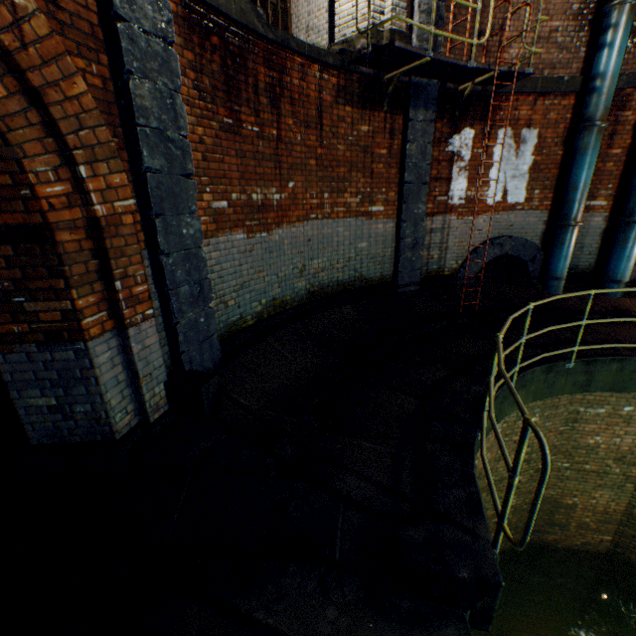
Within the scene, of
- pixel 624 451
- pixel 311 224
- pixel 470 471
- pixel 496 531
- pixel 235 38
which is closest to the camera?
pixel 496 531

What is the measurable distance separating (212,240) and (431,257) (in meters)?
5.65

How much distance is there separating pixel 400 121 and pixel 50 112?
611 cm

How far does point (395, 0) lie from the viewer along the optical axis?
18.3 feet

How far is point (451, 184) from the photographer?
741cm

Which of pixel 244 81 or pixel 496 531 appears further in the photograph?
pixel 244 81

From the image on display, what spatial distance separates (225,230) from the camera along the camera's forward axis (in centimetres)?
439

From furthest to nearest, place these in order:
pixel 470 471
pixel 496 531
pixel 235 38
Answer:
pixel 235 38 > pixel 470 471 > pixel 496 531

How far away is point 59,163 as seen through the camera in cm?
244

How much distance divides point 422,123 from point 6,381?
25.1ft

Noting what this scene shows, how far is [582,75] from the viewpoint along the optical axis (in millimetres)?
6836

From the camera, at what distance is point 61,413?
306 cm

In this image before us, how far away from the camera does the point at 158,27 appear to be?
295 cm

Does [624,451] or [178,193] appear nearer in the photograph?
[178,193]

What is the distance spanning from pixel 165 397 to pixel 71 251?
5.85ft

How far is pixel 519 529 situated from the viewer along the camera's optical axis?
723 centimetres

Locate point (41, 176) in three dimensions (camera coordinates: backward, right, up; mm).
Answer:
(-2332, -2030, 1038)

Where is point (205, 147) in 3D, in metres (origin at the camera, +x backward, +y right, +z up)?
(-3.90, -1.38, 2.09)

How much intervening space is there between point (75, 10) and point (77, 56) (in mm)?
323

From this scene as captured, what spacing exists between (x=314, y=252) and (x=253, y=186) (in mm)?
1794

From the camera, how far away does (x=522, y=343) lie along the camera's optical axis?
4.52m

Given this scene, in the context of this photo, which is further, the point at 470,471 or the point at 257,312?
the point at 257,312

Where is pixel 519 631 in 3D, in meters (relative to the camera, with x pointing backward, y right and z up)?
(-8.67, 5.49, -8.55)
